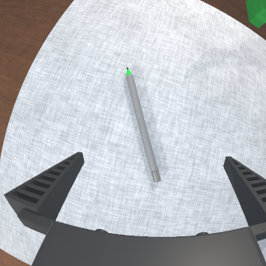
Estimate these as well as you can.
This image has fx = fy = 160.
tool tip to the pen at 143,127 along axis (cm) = 8
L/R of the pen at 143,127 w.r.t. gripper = left
